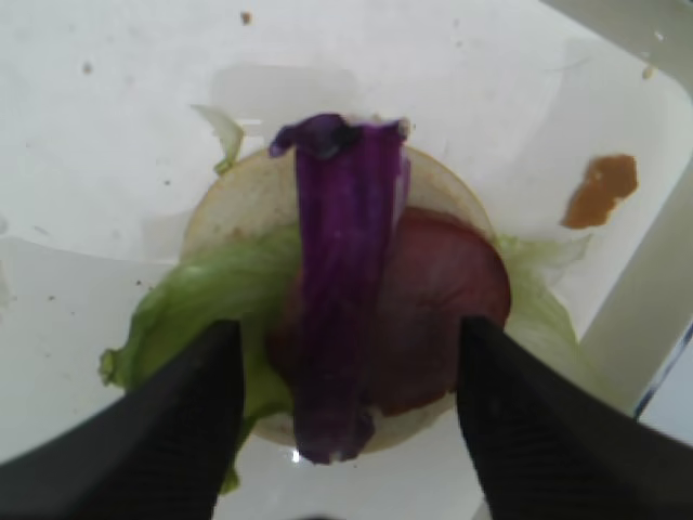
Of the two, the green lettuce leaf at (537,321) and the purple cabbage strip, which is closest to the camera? the purple cabbage strip
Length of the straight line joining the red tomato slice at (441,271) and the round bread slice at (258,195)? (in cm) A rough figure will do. roughly 5 cm
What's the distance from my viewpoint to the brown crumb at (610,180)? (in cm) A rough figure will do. roughly 15 cm
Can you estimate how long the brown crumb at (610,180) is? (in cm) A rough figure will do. roughly 2 cm
